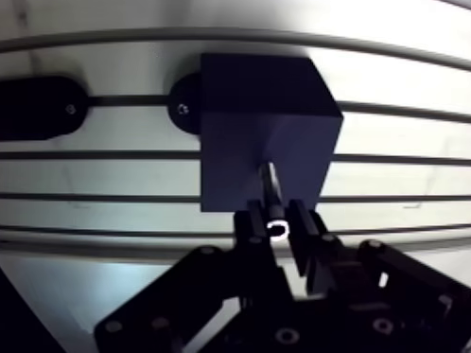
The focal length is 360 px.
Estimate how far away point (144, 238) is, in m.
0.36
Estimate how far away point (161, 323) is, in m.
0.10
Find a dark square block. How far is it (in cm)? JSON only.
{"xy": [262, 120], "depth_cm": 18.1}
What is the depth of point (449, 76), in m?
0.23
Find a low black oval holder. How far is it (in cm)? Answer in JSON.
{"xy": [24, 109], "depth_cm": 23.2}
